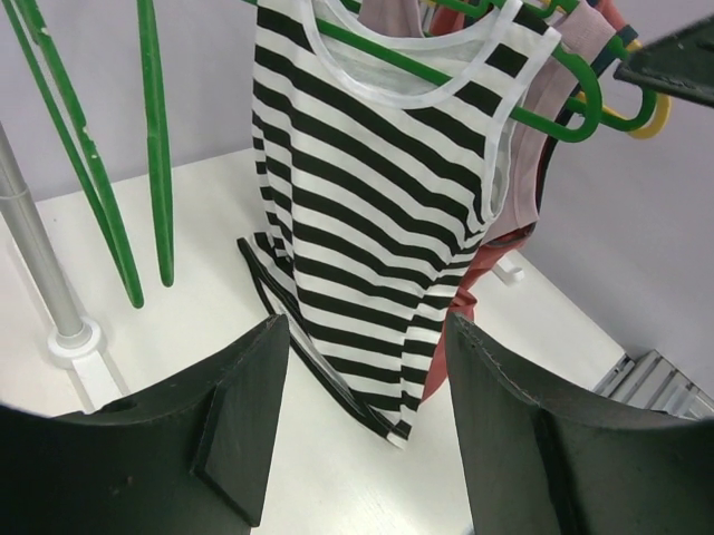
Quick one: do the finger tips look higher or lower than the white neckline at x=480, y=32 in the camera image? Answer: The finger tips are lower in the camera image.
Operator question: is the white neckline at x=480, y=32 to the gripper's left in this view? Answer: nope
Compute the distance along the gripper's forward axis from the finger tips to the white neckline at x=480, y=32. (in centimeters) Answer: 30.9 cm along the approach axis.
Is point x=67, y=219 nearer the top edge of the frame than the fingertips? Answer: Yep.
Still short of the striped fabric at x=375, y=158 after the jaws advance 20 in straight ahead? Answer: nope
